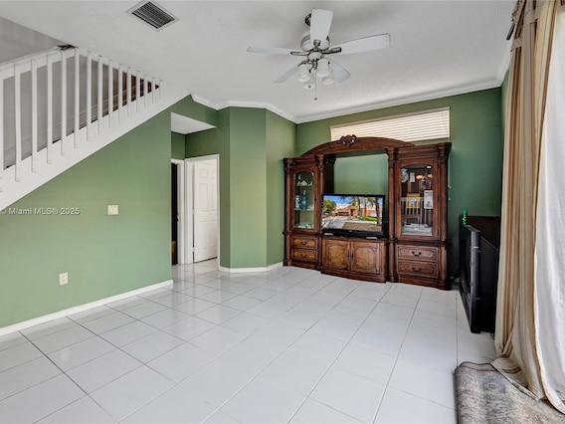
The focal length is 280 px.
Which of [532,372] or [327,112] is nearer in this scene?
[532,372]

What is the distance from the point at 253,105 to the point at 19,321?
4119mm

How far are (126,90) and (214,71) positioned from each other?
116cm

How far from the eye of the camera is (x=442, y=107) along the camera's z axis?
4.40 m

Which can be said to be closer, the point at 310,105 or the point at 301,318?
the point at 301,318

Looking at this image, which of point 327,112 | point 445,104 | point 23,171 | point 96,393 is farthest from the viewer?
point 327,112

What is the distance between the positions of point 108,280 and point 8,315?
0.93 meters

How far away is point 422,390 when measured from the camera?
1830 millimetres

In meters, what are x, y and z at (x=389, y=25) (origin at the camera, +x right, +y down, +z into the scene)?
(1.00, -1.75, 2.66)

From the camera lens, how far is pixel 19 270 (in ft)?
8.47

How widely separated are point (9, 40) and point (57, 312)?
2.96 metres

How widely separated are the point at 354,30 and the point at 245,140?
247 centimetres

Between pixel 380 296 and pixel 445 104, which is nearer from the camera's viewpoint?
pixel 380 296

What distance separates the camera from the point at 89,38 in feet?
8.99

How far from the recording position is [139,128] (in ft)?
11.7

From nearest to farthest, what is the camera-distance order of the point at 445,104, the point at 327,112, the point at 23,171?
the point at 23,171 → the point at 445,104 → the point at 327,112

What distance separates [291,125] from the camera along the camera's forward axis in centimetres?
554

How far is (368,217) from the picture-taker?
14.6ft

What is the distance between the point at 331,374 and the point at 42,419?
176 centimetres

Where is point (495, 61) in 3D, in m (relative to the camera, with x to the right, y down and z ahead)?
(2.52, -1.79, 3.41)

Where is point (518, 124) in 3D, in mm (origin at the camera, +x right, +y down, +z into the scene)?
(1723, -638, 2111)

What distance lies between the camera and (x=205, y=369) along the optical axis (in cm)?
199

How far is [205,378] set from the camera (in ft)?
6.21
